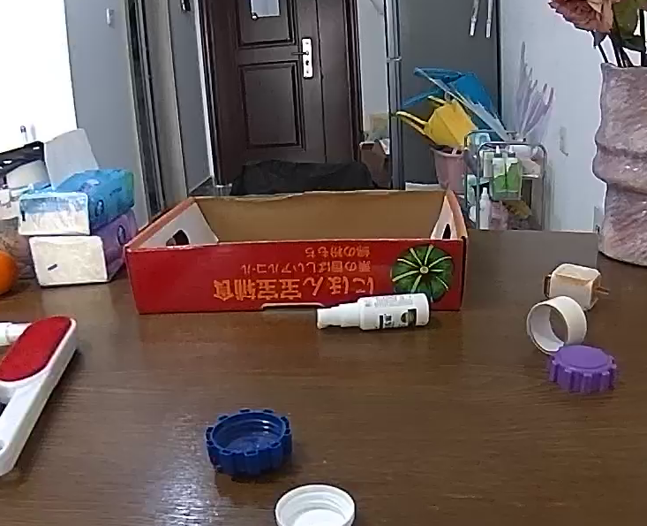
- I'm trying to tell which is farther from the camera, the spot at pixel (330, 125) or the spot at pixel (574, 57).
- the spot at pixel (330, 125)
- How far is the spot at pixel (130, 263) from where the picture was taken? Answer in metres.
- 0.64 metres
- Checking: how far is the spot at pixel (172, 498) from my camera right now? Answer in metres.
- 0.37 metres
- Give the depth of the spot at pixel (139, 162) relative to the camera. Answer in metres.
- 3.81 metres
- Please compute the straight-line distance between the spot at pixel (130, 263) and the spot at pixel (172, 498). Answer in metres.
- 0.32 metres
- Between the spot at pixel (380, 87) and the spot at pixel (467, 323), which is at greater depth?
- the spot at pixel (380, 87)
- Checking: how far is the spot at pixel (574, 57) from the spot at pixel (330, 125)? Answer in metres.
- 3.25 metres
